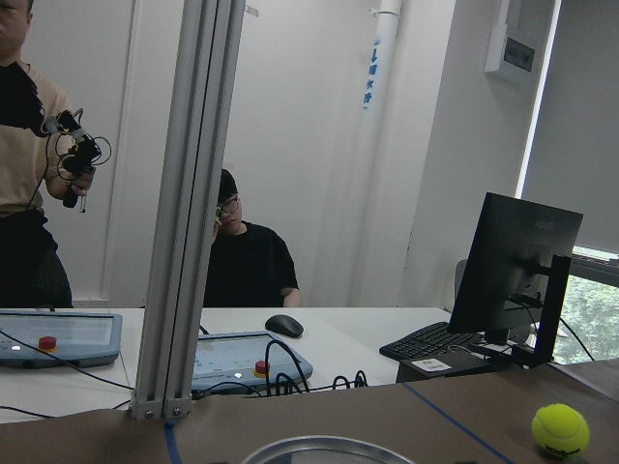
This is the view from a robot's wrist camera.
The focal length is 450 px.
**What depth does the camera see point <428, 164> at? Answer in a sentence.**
Looking through the camera, point <428, 164> is about 91.3 in away.

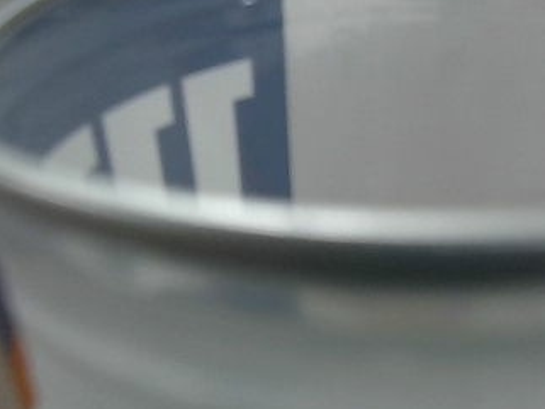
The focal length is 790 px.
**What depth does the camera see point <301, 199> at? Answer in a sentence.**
Looking through the camera, point <301, 199> is about 6.8 in away.

